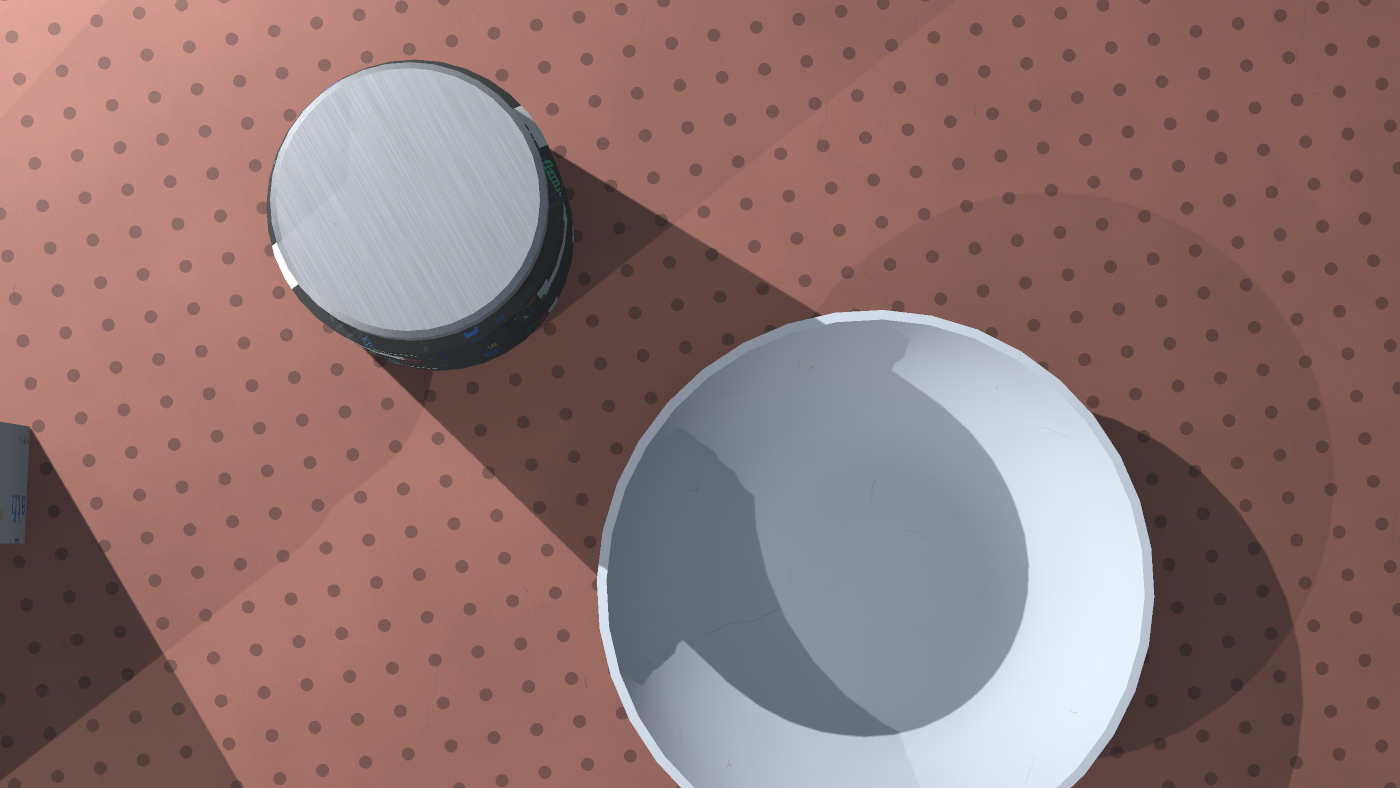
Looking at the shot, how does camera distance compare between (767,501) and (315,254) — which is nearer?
(315,254)

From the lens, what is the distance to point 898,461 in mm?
1041

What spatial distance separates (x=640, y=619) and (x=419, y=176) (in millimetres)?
174

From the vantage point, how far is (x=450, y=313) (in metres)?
0.926

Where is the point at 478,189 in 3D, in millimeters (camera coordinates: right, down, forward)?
(-63, -59, 927)

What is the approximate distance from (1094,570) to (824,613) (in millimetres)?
87

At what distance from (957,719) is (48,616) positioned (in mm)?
294

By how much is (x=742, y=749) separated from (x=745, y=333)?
134 mm

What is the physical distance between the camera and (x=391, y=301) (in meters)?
0.926

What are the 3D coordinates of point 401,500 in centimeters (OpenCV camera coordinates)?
(-9.6, 3.4, 104.4)

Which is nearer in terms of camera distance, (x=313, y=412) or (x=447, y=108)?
(x=447, y=108)

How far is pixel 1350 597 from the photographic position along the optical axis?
1043 millimetres

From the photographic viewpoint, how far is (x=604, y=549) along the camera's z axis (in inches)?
39.73

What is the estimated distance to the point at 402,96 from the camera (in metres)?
0.929

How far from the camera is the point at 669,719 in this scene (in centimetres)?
101.7

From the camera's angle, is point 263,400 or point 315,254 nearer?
point 315,254

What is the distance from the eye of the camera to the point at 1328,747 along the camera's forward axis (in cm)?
104.1

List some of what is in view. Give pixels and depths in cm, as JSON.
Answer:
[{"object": "bowl", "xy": [875, 566], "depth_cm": 103.9}]
